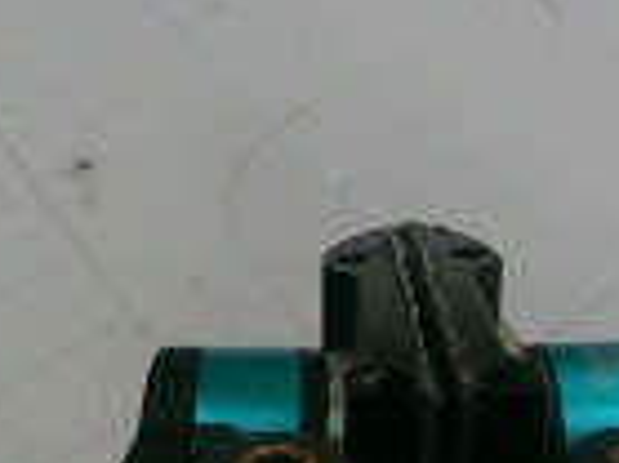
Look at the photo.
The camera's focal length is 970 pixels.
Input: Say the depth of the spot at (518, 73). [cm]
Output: 22.5
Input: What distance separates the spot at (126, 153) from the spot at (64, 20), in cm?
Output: 5.0
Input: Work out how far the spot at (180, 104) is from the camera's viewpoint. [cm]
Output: 22.5
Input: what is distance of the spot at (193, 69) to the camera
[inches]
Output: 9.1
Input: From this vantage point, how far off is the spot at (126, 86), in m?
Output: 0.229
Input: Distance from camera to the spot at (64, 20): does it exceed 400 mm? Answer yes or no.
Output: no
